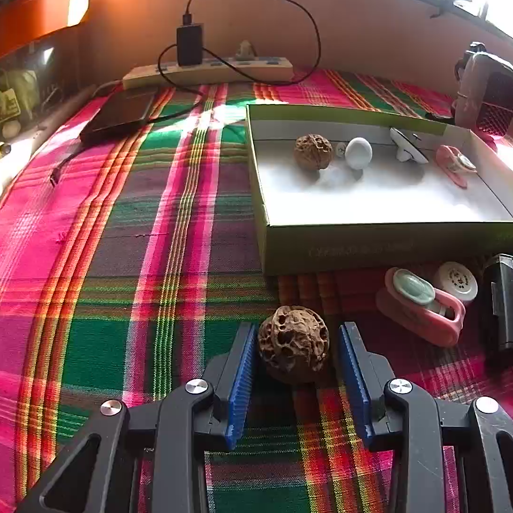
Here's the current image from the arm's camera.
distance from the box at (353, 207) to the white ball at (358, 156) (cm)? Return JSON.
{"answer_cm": 4.8}
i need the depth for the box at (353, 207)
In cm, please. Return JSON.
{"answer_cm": 19.4}
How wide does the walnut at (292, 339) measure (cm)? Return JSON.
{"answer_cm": 2.8}
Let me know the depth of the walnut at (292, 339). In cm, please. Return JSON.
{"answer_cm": 10.5}
